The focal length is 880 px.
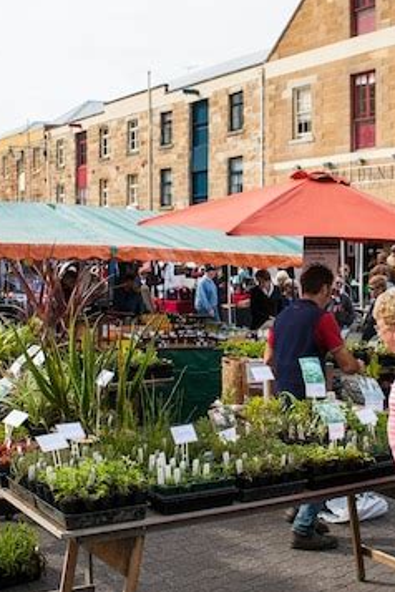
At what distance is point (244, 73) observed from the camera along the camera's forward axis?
2945cm

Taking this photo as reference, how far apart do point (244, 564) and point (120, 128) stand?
33.9 meters

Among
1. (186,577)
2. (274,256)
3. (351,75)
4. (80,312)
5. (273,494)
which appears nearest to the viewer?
(273,494)

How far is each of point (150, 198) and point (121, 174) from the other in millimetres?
2705

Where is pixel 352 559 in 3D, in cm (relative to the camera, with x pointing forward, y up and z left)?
(551, -163, -96)

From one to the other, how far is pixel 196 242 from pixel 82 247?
2.11 m

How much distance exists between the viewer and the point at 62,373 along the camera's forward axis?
4.60 m

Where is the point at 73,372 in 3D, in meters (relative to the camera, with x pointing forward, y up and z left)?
(4.63, -0.40, 0.65)

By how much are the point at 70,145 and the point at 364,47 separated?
2154 cm

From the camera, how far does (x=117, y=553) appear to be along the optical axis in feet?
12.2

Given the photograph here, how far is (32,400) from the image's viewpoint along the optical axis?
467 centimetres

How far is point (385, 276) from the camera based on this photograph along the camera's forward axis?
1180 centimetres

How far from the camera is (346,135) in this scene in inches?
973

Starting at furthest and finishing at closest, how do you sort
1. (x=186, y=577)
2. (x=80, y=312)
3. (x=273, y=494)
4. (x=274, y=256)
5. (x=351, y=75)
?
(x=351, y=75) → (x=274, y=256) → (x=80, y=312) → (x=186, y=577) → (x=273, y=494)

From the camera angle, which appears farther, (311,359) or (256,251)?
(256,251)

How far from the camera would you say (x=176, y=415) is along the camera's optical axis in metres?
7.88

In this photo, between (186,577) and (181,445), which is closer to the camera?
(181,445)

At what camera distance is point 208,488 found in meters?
3.88

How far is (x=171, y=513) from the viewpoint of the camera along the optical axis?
12.3ft

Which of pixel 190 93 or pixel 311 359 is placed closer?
pixel 311 359

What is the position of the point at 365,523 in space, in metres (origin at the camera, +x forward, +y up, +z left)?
(6.29, -1.61, -1.19)

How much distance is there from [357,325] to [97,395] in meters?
14.9

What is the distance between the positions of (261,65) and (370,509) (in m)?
24.0
